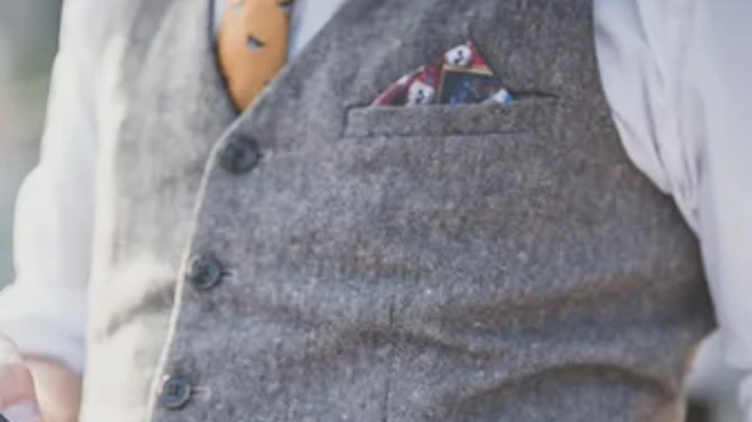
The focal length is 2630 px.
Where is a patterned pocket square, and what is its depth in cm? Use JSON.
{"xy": [449, 81], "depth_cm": 105.1}
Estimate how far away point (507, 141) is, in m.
1.04
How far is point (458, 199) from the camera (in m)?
1.04
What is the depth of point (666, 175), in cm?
104.9
